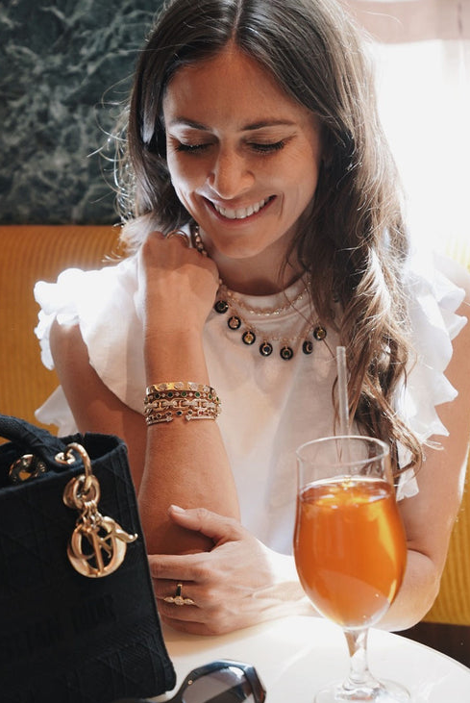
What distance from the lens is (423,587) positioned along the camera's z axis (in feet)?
4.55

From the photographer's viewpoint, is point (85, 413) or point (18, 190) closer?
point (85, 413)

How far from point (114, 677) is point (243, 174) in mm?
747

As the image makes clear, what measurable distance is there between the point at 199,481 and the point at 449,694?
52 centimetres

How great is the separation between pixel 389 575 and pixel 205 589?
253 mm

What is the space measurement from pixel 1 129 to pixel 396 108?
32.7 inches

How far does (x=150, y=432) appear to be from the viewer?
4.73ft

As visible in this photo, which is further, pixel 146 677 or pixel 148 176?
pixel 148 176

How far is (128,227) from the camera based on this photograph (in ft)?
5.78

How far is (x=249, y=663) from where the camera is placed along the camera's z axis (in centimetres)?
104

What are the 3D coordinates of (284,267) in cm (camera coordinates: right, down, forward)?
(8, -13, 166)

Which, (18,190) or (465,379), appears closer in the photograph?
(465,379)

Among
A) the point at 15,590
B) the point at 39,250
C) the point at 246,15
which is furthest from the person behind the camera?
the point at 39,250

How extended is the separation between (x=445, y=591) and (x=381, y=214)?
2.15 ft

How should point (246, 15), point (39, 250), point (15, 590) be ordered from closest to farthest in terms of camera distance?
1. point (15, 590)
2. point (246, 15)
3. point (39, 250)

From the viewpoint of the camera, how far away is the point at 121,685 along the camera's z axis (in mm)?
928

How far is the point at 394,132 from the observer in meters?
2.26

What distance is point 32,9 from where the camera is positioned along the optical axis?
228 cm

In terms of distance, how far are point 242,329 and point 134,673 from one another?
800mm

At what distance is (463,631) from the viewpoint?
6.49 ft

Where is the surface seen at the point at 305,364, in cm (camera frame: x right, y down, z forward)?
(11, 2, 165)

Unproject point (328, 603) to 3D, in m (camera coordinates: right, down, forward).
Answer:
(0.08, 0.21, 0.93)

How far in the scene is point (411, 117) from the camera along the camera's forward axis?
2.26m
